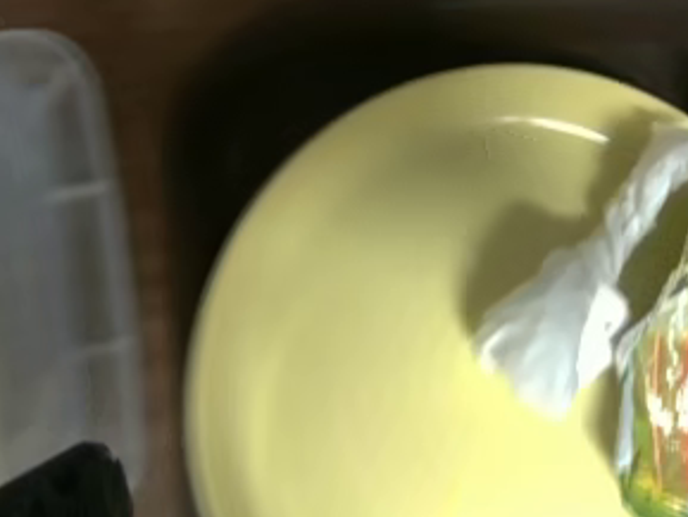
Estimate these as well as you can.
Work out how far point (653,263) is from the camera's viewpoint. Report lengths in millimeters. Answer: It's 219 millimeters away.
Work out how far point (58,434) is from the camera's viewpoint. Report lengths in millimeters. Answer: It's 226 millimeters away.
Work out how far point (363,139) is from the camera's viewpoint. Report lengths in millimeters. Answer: It's 225 millimeters away.
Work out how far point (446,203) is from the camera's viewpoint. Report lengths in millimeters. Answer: It's 237 millimeters away.
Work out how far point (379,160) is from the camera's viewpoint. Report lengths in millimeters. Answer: It's 229 millimeters away.
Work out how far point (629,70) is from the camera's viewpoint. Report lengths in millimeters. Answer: It's 247 millimeters away.
